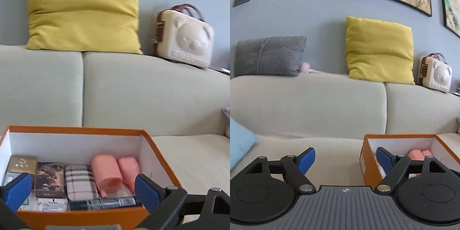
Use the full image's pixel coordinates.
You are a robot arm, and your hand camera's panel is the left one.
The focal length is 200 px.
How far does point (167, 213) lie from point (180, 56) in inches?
27.01

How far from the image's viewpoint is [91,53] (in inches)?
22.13

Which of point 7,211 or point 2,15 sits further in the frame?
point 2,15

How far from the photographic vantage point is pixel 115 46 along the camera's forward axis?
60.1cm

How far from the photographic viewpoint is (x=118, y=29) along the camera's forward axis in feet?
1.960

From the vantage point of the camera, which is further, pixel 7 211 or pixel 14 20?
pixel 14 20

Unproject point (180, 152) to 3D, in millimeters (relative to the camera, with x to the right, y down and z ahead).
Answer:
(185, 101, 527)

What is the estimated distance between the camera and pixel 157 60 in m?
0.639

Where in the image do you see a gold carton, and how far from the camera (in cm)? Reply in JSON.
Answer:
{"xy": [22, 163], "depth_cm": 29.9}

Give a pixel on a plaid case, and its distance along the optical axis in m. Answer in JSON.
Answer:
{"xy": [81, 182], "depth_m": 0.309}

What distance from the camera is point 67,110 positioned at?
1.723ft

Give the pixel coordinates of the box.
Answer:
(84, 217)

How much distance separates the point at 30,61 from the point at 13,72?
57 mm

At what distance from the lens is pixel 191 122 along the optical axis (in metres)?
0.660

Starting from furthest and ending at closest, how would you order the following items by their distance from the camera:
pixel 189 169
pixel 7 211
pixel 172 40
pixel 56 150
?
pixel 172 40
pixel 189 169
pixel 56 150
pixel 7 211

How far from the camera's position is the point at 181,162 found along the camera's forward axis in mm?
473

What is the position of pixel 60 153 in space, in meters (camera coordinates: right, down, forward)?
(-0.093, 0.067, 0.327)

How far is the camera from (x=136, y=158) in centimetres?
36.8

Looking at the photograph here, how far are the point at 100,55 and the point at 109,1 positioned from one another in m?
0.197

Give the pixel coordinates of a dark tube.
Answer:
(104, 203)

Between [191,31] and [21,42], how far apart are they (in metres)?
0.616
